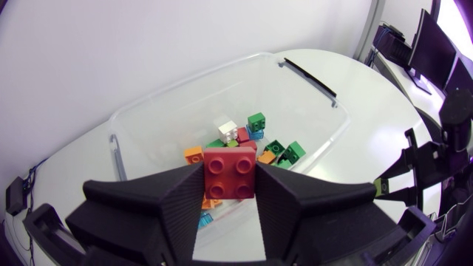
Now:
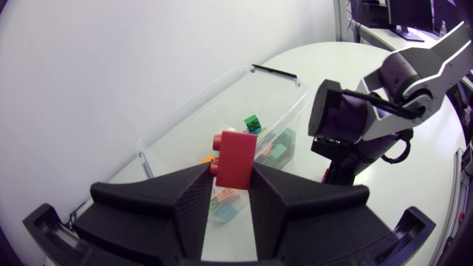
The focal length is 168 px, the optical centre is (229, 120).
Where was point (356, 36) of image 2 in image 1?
[368, 60]
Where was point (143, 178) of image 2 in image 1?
[109, 147]
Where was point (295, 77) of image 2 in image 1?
[334, 95]
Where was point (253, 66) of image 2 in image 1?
[284, 59]
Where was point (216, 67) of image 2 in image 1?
[226, 40]
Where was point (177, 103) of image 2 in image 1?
[170, 68]
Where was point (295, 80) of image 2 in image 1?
[334, 100]
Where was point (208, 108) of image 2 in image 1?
[212, 92]
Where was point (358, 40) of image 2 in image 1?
[369, 64]
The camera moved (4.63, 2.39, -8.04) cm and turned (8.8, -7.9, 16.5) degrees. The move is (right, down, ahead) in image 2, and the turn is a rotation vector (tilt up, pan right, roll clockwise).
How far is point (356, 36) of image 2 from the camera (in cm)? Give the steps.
Same point in image 1: (368, 60)
Lens distortion: too large to triangulate
Depth by eye ≈ 97.8 cm
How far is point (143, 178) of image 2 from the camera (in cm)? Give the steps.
Same point in image 1: (109, 147)
Lens distortion: too large to triangulate
Depth by eye ≈ 44.8 cm
